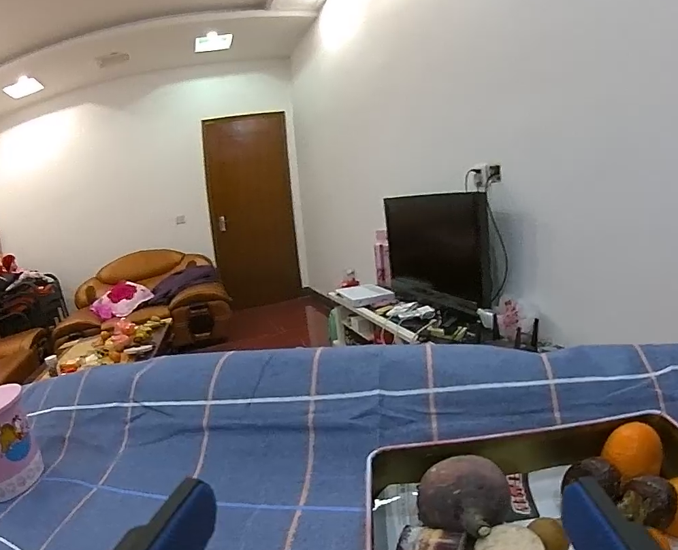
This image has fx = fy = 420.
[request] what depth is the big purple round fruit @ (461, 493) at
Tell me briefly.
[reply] I'd estimate 17.7 centimetres.
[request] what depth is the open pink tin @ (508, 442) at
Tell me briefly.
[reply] I'd estimate 21.5 centimetres.
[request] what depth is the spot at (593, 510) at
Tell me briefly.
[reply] I'd estimate 6.9 centimetres.
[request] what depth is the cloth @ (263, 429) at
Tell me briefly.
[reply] I'd estimate 29.7 centimetres.
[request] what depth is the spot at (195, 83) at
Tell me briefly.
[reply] I'd estimate 401.5 centimetres.
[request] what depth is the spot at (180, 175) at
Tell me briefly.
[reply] I'd estimate 406.9 centimetres.
